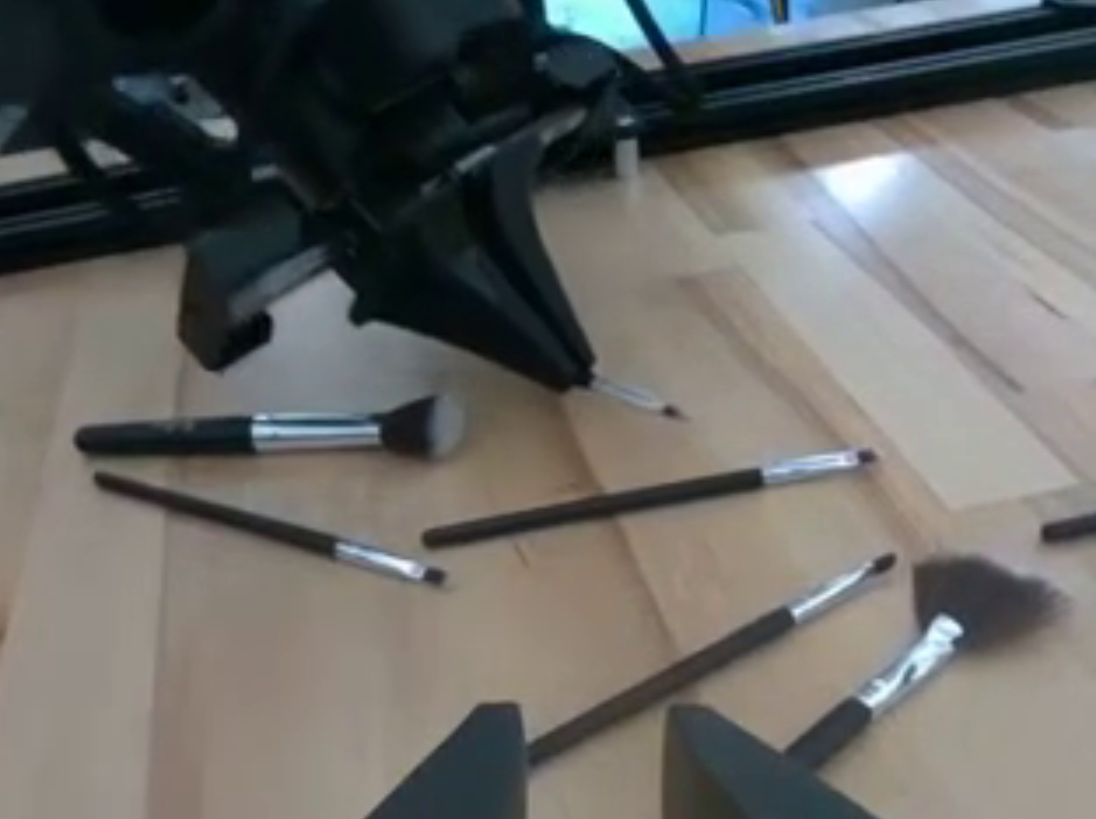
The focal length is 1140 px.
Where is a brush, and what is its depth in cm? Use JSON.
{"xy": [421, 428], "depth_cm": 37.8}
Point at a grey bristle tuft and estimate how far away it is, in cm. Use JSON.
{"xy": [968, 589], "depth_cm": 30.1}
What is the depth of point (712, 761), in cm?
9.1
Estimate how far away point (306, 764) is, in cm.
28.1
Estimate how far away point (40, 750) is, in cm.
29.5
